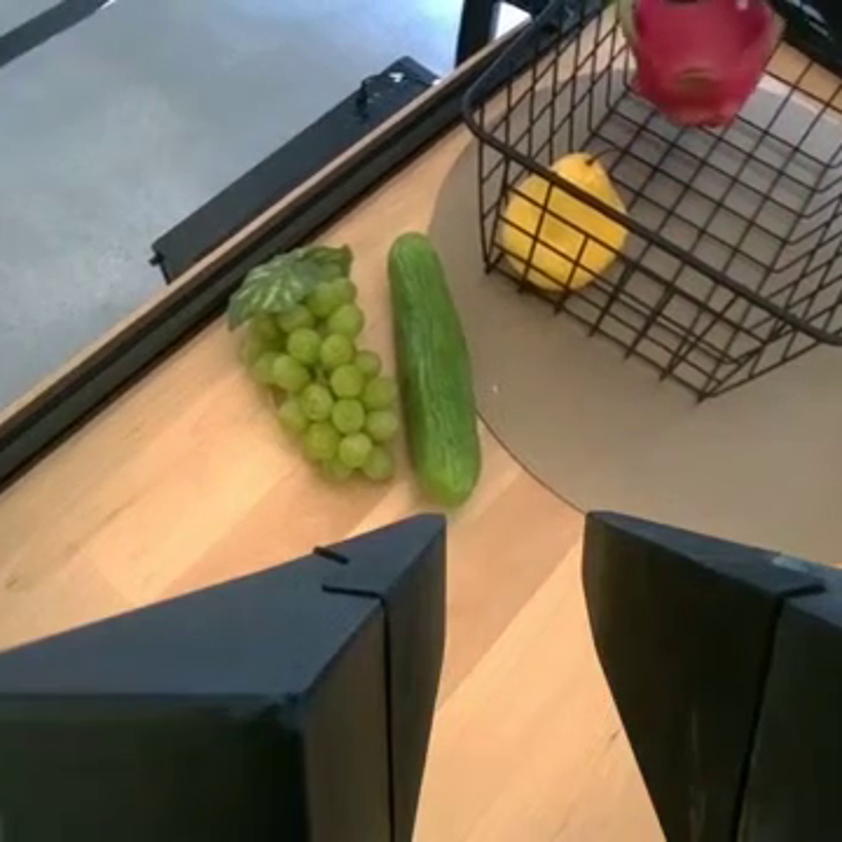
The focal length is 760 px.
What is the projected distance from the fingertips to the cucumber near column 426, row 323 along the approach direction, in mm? Approx. 325 millimeters
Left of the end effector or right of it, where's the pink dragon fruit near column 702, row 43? Right
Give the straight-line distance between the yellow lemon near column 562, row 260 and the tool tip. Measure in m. Approx. 0.369 meters
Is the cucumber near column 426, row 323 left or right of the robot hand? Left
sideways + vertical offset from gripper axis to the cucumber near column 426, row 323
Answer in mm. Left: 20 millimeters; down: 35 millimeters
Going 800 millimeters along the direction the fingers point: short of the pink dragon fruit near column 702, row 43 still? No
